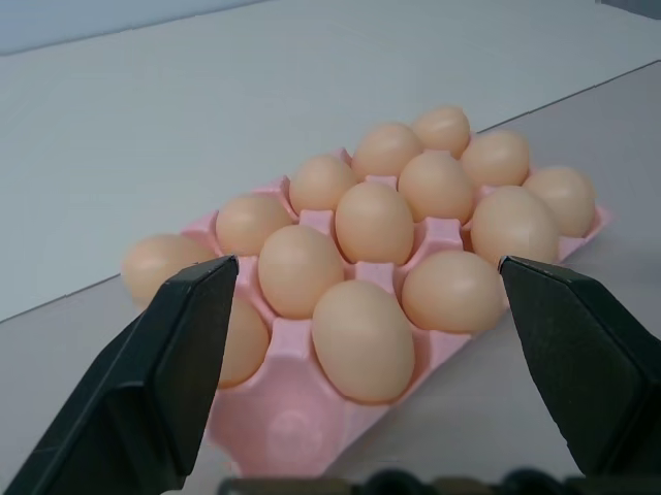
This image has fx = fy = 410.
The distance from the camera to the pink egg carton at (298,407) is 16.5 centimetres.
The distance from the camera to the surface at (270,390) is 16.5 centimetres.
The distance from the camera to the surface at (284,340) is 16.3 centimetres.
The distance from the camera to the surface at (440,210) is 20.9 centimetres.
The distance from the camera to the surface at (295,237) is 17.8 centimetres.
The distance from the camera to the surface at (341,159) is 24.5 centimetres.
